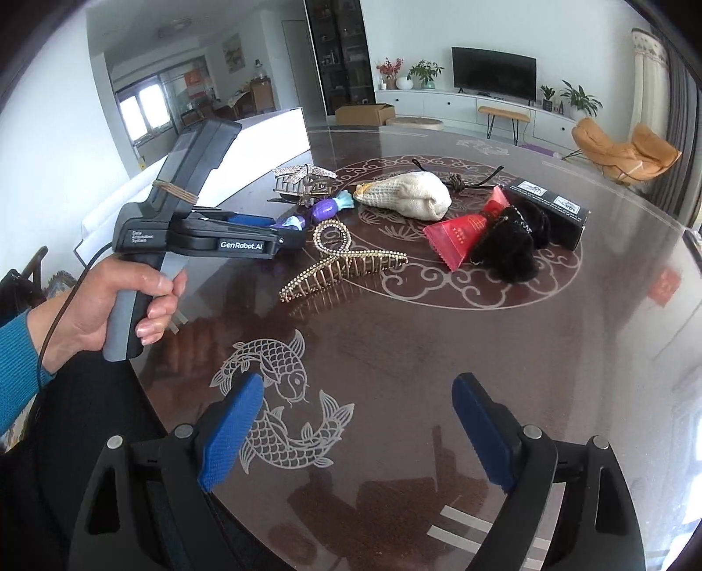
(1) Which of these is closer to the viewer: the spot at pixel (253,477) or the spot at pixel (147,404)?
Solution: The spot at pixel (253,477)
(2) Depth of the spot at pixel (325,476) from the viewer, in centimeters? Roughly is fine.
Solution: 13 cm
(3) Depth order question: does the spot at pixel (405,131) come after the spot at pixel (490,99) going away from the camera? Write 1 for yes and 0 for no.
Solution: 0
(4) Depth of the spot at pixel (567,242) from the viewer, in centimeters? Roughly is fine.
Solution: 21 cm
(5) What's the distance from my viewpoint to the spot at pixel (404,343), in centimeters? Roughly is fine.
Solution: 18 cm
